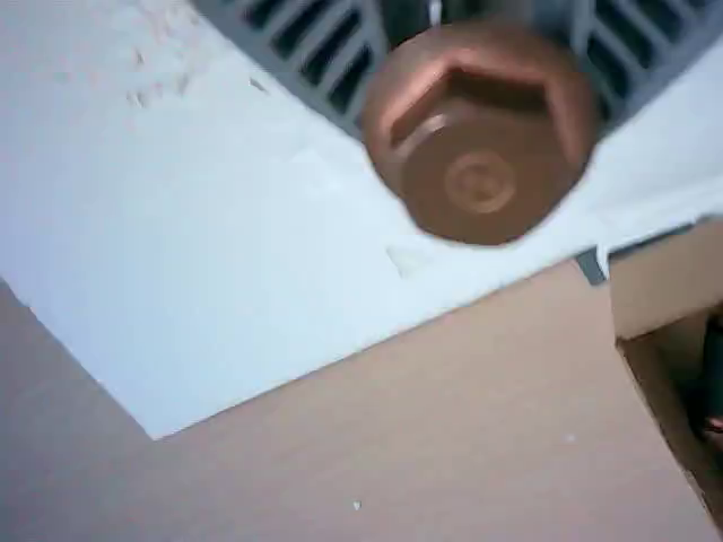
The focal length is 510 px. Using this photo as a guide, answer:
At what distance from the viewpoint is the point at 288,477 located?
28.0cm

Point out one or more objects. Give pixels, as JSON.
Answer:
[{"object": "copper bolt", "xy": [481, 146]}]
